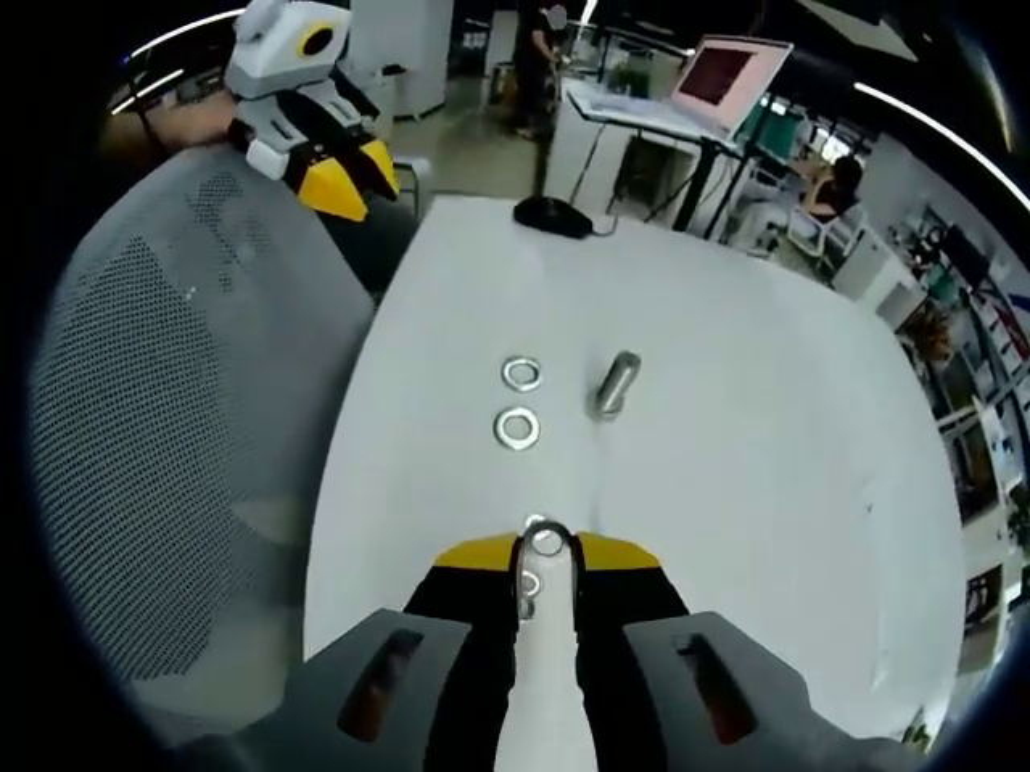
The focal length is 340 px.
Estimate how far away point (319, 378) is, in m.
0.260
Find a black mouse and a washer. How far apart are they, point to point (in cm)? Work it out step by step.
Black mouse: at (541, 213), depth ~ 41.7 cm
Washer: at (517, 443), depth ~ 25.9 cm
Offset across the image ~ 27.7 cm
Depth offset = 41.7 - 25.9 = 15.8 cm
Total distance = sqrt(offset across the image**2 + depth offset**2) = sqrt(27.7**2 + 15.8**2) = 31.9 cm
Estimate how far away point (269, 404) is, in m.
0.205
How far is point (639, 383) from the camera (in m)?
0.309
